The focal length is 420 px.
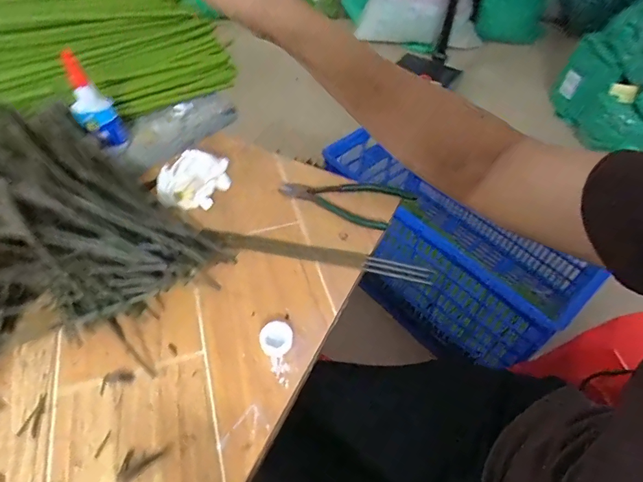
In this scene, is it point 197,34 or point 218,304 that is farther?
point 197,34

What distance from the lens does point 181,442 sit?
1.223 ft

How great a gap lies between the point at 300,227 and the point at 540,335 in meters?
0.543

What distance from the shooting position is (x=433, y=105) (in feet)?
1.097

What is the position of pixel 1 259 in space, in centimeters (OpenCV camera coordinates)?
(-31.9, 1.8, 41.5)

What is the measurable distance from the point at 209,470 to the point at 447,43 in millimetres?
2256

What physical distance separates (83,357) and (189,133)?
0.334 metres

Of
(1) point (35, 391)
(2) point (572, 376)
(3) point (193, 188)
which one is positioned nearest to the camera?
(1) point (35, 391)

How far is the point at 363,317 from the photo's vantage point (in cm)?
118.1

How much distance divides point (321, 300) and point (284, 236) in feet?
0.331

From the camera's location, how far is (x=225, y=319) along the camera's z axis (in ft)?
1.471

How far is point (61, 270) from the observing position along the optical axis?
417mm

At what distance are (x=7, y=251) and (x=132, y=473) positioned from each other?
9.78 inches

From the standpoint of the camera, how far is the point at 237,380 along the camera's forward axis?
40.8 cm

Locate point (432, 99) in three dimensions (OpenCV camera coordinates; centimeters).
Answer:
(8.8, -11.3, 33.1)

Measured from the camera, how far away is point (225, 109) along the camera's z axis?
647 millimetres

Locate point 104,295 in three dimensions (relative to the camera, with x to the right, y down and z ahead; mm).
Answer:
(-222, 55, 424)

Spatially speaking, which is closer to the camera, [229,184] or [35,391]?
[35,391]

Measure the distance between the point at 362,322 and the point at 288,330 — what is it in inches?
30.57

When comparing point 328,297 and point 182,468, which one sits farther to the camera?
point 328,297

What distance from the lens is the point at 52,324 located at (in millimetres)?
438

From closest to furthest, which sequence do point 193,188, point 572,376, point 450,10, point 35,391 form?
point 35,391 → point 193,188 → point 572,376 → point 450,10

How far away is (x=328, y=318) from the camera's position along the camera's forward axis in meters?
0.456
